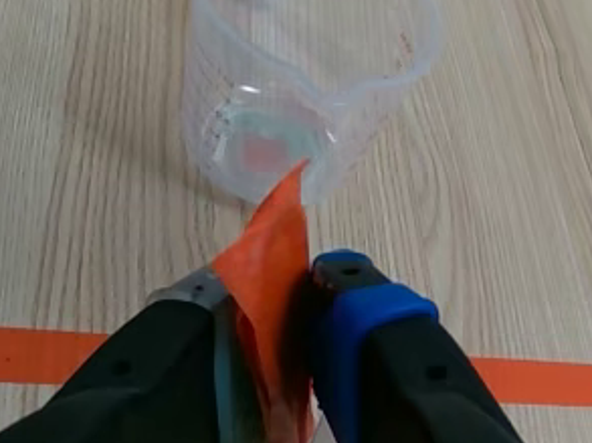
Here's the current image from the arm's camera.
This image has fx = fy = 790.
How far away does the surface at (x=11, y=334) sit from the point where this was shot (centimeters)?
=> 27.5
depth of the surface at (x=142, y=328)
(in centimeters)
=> 9.9
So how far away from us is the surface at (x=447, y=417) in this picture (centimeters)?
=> 7.9
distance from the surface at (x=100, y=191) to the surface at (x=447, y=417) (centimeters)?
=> 25.7
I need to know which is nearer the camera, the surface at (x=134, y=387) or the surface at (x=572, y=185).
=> surface at (x=134, y=387)
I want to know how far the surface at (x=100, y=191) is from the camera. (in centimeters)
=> 31.7
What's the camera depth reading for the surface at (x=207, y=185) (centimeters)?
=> 33.1
